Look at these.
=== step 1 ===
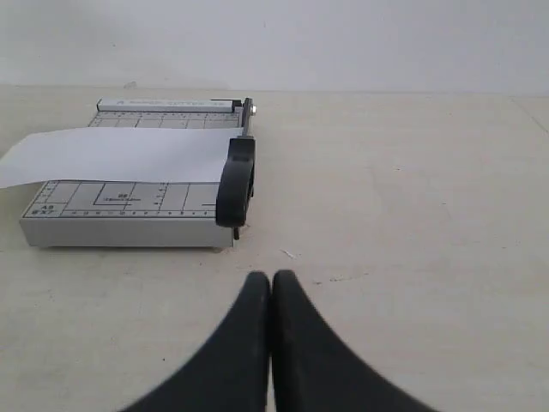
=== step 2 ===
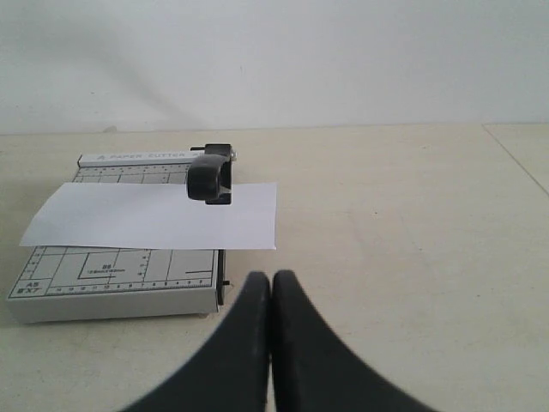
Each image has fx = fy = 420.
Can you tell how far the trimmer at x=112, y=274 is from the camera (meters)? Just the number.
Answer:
0.382
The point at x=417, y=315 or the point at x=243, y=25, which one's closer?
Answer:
point at x=417, y=315
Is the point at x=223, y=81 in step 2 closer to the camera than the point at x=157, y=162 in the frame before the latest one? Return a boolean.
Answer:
false
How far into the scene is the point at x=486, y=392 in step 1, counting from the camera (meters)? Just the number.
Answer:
0.276
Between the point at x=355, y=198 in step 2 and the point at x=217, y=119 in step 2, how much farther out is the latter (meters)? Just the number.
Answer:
0.142
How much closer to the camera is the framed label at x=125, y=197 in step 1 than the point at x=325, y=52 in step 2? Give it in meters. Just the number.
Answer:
0.222
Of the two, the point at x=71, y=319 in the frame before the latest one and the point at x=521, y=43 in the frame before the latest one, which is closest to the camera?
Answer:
point at x=71, y=319 in the frame before the latest one
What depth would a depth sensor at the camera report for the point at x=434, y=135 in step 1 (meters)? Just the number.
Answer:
0.557
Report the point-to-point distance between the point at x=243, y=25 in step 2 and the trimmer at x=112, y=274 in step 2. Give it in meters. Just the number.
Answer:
0.373
